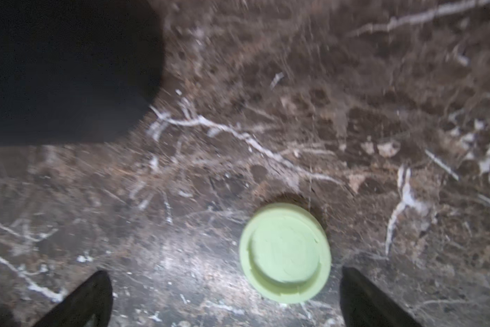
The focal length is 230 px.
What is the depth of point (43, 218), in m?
0.30
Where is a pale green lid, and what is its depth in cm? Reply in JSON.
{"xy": [285, 252], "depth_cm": 21.6}
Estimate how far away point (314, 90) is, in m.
0.21
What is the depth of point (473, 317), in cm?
18.3
